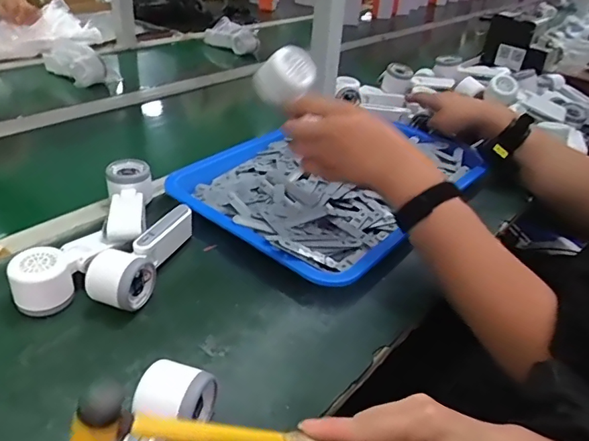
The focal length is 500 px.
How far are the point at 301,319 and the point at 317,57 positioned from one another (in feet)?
1.892

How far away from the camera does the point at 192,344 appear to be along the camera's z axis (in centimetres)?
51.3

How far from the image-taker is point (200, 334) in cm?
52.6

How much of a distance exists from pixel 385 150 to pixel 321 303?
19.0 cm

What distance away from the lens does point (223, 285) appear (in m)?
0.592

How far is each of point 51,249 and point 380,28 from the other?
6.167 feet

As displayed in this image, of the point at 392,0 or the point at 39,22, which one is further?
the point at 392,0

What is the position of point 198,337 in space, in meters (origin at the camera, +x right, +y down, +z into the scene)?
(-0.101, 0.123, 0.522)

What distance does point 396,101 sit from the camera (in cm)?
107.7

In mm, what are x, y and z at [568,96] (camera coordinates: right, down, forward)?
(736, -332, 1332)

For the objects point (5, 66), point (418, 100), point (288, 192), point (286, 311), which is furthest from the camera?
point (5, 66)

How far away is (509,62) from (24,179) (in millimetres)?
1574

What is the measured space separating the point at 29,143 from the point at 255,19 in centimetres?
100.8

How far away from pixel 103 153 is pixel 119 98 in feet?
1.238

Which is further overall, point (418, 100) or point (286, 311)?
point (418, 100)

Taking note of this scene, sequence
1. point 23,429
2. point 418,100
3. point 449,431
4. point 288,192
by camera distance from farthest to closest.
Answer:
point 418,100
point 288,192
point 23,429
point 449,431

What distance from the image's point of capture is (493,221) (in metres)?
0.771

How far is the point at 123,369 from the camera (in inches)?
18.70

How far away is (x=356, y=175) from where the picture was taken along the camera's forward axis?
1.894 feet

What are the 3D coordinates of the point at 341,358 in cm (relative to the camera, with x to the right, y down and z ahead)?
(4.8, 14.2, 51.2)

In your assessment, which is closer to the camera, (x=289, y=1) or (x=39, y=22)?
(x=39, y=22)

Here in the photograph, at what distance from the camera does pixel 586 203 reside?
858mm

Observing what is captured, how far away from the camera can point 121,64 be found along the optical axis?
138.2 centimetres
